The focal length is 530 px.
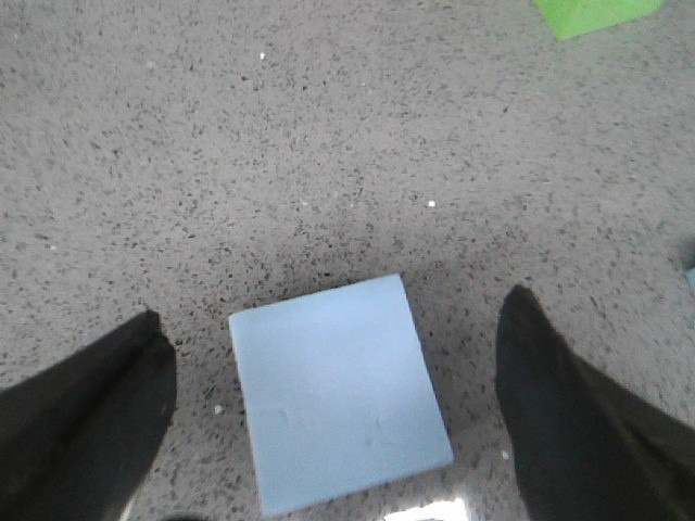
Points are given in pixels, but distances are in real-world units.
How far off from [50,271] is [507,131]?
22.4 centimetres

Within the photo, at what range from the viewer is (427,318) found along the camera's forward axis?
234 millimetres

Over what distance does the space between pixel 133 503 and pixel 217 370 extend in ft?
0.188

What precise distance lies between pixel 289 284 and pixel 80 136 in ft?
0.417

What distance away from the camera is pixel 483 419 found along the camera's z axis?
8.71 inches

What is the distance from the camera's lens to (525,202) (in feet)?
0.833

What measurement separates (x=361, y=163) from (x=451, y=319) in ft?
0.281

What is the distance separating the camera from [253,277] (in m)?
0.239

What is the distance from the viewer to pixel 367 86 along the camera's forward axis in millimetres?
274

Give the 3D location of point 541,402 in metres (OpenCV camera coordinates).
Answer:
(0.033, 0.028, 0.091)

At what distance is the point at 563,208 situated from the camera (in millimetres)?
253

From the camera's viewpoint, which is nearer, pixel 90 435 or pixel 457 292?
pixel 90 435

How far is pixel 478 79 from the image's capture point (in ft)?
0.907

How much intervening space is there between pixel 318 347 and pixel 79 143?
0.170m

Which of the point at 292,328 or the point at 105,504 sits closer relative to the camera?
the point at 105,504

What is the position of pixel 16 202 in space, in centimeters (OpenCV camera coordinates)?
(-15.3, -1.6, 24.9)

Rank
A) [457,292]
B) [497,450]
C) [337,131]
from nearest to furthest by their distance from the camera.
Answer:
[497,450]
[457,292]
[337,131]

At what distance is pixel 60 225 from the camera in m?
0.245

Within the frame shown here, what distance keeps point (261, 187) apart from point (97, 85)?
0.102 m

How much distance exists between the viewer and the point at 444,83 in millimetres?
276

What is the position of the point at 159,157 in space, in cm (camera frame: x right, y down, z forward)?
(-9.1, -3.8, 25.8)

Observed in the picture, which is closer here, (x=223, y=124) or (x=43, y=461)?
(x=43, y=461)

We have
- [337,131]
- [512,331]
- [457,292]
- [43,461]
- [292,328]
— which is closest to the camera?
[43,461]
